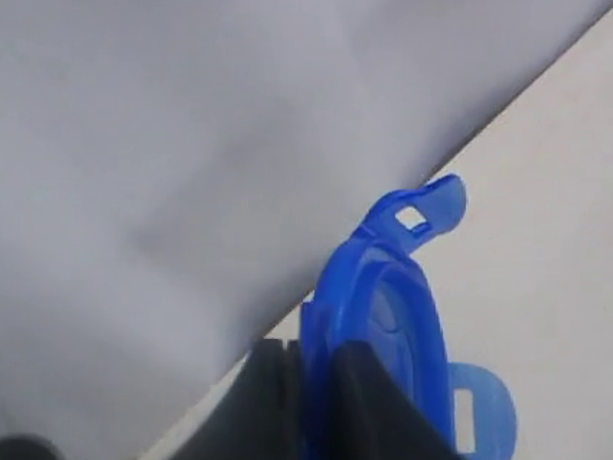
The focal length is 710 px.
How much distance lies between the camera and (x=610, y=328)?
1.253 feet

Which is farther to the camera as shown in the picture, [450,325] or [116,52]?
[450,325]

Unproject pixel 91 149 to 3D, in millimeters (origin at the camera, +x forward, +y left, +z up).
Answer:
(367, 110, 41)

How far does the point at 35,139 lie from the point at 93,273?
8.4 centimetres

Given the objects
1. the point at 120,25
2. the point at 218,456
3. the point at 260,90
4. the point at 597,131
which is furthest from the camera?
the point at 597,131

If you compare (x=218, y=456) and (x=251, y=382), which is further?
(x=251, y=382)

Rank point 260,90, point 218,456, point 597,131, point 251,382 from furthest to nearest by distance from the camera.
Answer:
point 597,131 → point 260,90 → point 251,382 → point 218,456

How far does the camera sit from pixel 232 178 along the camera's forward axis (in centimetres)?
42.2

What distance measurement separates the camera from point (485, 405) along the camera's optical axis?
386 millimetres

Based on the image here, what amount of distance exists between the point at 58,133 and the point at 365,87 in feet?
0.627

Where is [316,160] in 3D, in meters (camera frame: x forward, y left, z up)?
(0.453, -0.006, 0.044)

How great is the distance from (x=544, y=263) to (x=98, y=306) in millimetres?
263

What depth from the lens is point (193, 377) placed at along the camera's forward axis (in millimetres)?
471

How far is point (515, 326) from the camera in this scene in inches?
16.04

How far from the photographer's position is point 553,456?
1.159 ft

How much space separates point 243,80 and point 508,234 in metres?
0.192

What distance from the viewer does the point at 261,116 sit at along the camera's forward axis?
16.36 inches

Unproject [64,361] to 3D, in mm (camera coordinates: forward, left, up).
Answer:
(409, 138, -75)

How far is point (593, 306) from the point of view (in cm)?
39.4

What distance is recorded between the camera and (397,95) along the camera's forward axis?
0.468 meters

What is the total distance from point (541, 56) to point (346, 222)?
7.75 inches

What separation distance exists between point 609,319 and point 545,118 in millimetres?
169
